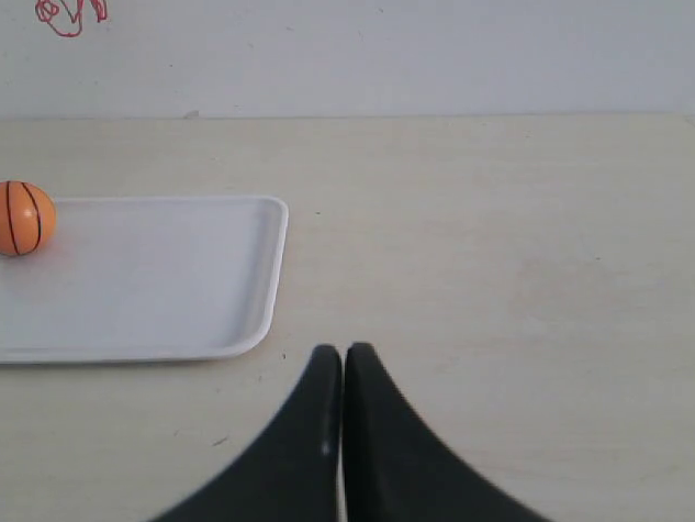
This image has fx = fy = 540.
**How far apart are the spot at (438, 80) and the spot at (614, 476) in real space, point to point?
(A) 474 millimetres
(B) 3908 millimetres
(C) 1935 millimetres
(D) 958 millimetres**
(A)

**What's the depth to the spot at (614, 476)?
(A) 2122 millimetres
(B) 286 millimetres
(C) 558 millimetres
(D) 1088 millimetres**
(B)

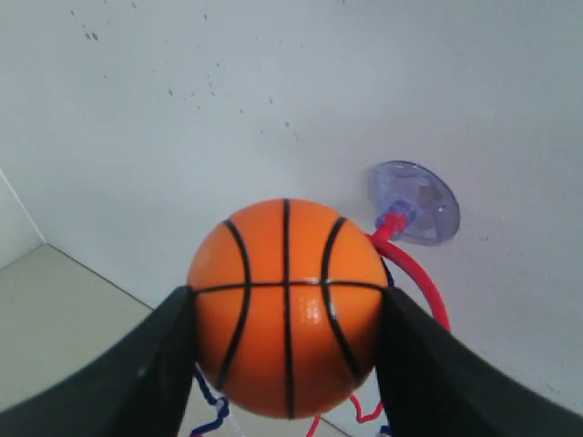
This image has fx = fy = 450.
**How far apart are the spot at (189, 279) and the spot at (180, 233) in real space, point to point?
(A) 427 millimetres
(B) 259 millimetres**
(B)

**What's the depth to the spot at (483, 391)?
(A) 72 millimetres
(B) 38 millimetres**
(A)

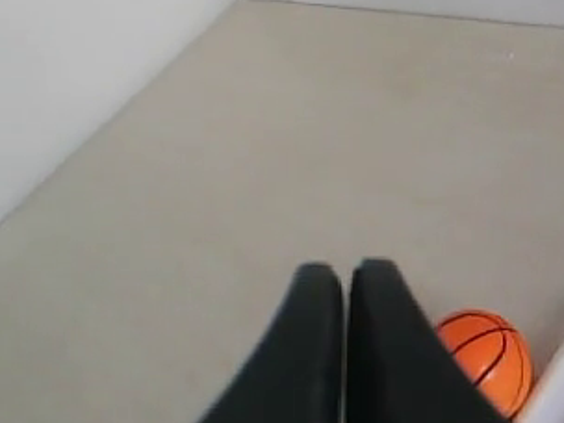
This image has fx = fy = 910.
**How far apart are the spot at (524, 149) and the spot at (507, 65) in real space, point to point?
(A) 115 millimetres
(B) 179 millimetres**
(A)

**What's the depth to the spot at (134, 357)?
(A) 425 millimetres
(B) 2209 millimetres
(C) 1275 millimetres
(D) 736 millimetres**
(D)

